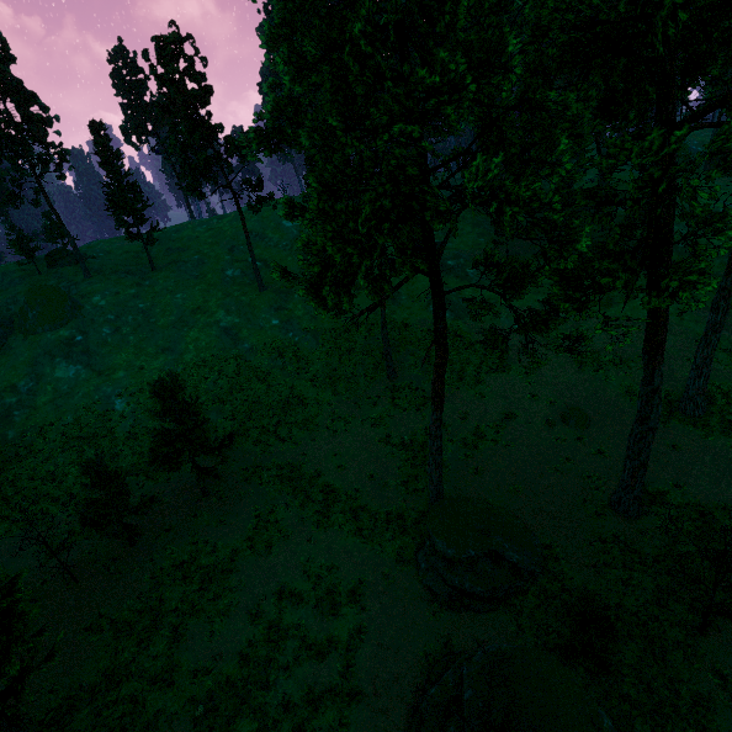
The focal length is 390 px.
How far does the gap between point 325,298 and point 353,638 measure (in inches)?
593

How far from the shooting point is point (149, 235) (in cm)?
4904

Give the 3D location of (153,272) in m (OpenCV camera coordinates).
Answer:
(-26.41, -11.61, 48.05)

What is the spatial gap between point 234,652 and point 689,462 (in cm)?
2542

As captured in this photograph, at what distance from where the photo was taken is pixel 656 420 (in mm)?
17815

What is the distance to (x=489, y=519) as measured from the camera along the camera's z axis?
20511mm

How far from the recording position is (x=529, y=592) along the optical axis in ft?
59.3

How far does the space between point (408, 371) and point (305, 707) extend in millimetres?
23120

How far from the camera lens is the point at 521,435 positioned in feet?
87.0

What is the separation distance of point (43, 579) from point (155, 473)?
27.5 feet

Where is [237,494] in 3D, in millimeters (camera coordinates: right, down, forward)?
(-8397, 8349, 25667)

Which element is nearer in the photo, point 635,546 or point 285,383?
point 635,546

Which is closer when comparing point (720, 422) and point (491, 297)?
point (720, 422)

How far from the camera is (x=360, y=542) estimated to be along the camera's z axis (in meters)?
21.6

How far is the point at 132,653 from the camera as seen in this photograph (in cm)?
1748

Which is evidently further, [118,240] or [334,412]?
[118,240]

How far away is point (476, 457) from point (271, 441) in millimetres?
14953

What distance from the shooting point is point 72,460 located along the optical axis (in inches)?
1132

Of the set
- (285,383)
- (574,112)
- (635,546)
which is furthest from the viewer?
(285,383)

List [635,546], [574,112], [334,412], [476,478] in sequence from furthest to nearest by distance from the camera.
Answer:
1. [334,412]
2. [476,478]
3. [635,546]
4. [574,112]

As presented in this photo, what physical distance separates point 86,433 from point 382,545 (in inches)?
1003

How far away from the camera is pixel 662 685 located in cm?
1450

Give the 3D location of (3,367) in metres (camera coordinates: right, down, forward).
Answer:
(-33.57, 0.13, 35.64)
